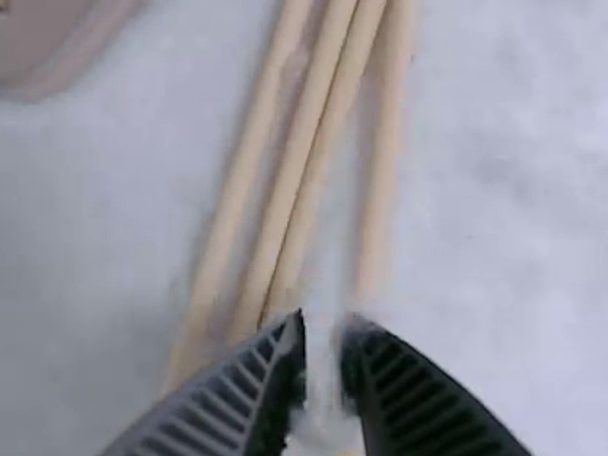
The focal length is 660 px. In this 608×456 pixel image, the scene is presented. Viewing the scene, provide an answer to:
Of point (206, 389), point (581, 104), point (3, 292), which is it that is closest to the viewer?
point (206, 389)

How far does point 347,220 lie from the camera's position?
0.149 meters

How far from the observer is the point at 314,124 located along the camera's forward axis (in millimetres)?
146

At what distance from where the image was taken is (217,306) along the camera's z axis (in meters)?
0.158

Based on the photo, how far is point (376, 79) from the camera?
14.2 centimetres

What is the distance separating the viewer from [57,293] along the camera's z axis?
0.167 metres

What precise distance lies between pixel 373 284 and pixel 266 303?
26 millimetres

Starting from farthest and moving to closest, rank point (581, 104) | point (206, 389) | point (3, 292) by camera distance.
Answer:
point (3, 292) → point (581, 104) → point (206, 389)

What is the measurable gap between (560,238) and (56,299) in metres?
0.120

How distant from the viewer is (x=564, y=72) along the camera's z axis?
13.4 cm

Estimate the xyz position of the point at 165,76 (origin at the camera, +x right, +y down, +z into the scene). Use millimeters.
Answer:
(-31, -35, 152)

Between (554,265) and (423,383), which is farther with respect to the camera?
(554,265)

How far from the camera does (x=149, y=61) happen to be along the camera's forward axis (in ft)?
0.499

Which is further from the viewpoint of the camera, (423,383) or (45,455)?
(45,455)

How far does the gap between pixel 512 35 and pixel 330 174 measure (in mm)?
49

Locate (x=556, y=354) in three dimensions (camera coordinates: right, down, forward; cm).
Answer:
(5.6, 2.8, 14.4)

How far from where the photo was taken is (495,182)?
0.461 feet

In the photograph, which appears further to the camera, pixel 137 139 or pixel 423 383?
pixel 137 139

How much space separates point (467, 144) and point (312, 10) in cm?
4.4

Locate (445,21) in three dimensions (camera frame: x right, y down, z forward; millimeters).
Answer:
(30, -44, 137)

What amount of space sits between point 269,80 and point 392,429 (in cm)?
8.2

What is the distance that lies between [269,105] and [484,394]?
82 mm

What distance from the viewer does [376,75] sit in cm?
14.2
